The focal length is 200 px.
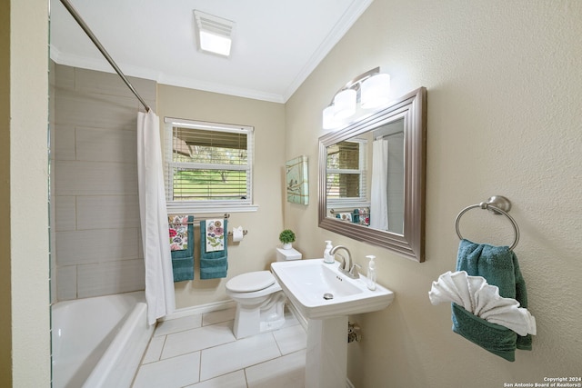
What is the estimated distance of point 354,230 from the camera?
1.31m

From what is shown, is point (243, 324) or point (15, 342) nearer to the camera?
point (15, 342)

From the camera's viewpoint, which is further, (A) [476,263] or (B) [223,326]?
(B) [223,326]

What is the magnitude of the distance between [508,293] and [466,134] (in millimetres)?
539

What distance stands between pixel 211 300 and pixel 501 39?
9.15 feet

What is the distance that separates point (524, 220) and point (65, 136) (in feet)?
9.42

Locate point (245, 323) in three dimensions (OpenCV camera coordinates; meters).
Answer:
(-0.41, 1.18, 1.82)

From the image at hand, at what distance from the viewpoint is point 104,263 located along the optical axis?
6.02ft

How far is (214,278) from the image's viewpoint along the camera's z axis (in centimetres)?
215

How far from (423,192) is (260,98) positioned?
210cm

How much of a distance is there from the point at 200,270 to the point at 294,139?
5.62 feet

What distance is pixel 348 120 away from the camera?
135cm

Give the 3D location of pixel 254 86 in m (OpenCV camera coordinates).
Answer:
(-0.41, -1.20, 2.25)

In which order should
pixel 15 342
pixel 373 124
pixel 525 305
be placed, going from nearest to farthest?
pixel 15 342, pixel 525 305, pixel 373 124

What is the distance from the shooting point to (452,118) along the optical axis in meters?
0.80

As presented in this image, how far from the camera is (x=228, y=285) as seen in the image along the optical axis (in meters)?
1.82

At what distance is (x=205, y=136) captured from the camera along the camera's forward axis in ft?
7.41

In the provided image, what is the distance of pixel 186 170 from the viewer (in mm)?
2203

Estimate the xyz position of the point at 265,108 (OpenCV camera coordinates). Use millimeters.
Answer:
(-312, -1029, 2424)

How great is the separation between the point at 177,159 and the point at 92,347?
1709 mm

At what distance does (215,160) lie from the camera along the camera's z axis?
2295mm

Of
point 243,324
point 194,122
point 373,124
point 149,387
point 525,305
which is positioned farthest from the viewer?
point 194,122
